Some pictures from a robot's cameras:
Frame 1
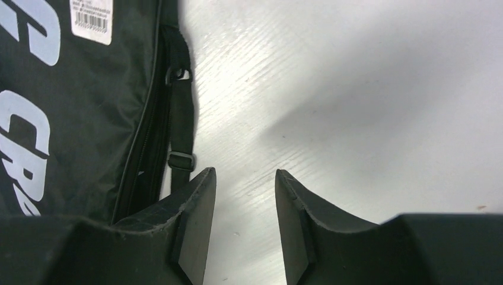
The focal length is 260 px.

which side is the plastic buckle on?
left
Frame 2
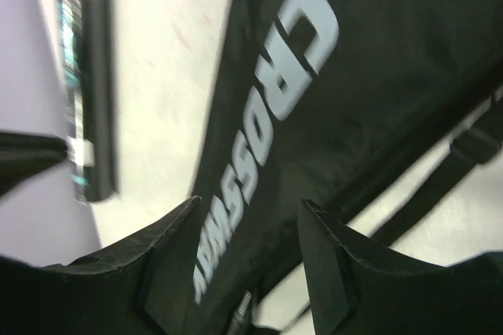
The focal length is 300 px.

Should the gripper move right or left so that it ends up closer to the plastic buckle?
right
